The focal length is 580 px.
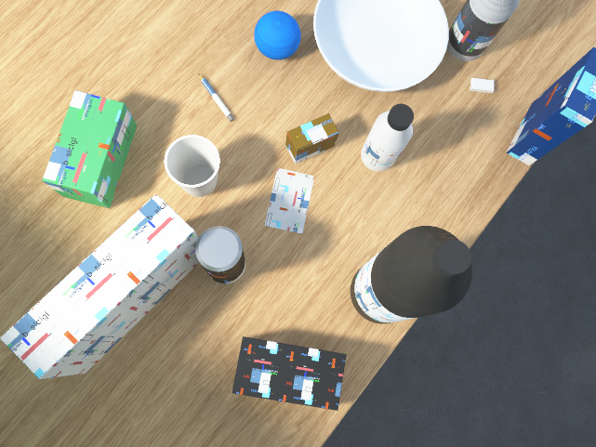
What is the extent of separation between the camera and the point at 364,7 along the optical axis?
2.880 ft

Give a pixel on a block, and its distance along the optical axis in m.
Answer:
[482, 85], 0.860 m

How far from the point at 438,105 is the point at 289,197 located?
0.871 feet

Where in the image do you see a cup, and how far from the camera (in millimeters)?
(193,164), 810 millimeters

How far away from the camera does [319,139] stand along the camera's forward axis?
77.8 centimetres

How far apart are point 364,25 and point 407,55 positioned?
80 mm

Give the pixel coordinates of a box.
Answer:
(289, 374)

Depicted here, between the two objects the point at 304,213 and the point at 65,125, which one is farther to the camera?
the point at 304,213

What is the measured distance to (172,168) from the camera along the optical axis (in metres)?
0.752

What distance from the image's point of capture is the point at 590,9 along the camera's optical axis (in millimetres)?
911

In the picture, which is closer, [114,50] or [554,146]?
[554,146]

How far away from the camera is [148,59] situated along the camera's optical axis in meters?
0.847

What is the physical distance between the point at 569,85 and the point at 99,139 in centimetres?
59.1

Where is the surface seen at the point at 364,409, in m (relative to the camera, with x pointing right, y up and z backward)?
(0.180, -0.508, -1.569)

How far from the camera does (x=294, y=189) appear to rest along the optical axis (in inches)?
32.21

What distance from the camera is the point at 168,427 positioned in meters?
0.742

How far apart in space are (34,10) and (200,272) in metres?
0.453

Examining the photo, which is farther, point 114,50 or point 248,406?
point 114,50

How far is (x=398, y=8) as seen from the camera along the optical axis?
34.53 inches

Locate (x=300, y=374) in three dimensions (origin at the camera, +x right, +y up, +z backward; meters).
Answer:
(0.004, -0.183, -0.695)
